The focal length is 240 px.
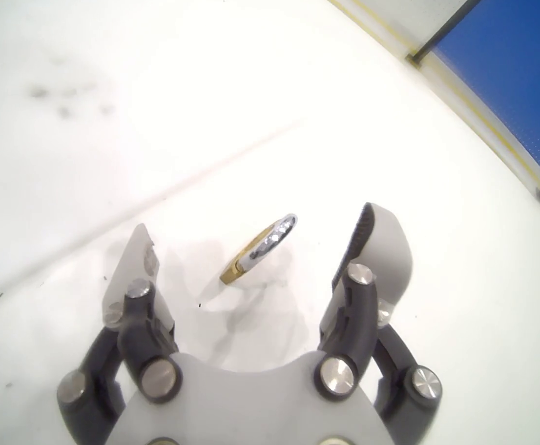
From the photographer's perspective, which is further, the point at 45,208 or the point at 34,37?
the point at 34,37

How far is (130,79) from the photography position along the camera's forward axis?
6.96 inches

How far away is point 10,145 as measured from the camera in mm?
132

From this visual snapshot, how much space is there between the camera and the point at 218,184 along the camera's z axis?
17.7 centimetres

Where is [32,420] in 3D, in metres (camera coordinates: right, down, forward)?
(-0.122, 0.103, 0.101)

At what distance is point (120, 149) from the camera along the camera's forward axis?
0.517 ft

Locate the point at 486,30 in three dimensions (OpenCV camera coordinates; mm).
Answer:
(1337, -1175, 1348)

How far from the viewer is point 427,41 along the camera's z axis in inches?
61.75

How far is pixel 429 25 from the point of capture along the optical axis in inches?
58.98

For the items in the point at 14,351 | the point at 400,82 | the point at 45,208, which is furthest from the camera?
the point at 400,82

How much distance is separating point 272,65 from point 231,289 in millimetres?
230

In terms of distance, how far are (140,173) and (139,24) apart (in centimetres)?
15.8

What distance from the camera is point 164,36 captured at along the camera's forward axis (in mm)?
203

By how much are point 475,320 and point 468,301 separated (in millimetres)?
19

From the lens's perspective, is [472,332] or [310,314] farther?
[472,332]

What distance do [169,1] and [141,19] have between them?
46 mm

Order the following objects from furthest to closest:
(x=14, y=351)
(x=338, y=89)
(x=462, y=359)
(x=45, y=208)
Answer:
(x=338, y=89), (x=462, y=359), (x=45, y=208), (x=14, y=351)

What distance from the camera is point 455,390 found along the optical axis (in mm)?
197

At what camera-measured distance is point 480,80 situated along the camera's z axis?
1.544 meters

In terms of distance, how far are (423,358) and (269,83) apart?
0.932 feet

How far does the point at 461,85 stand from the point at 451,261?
2077 mm

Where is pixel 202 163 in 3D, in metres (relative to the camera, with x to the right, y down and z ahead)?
(-0.053, -0.045, 0.177)
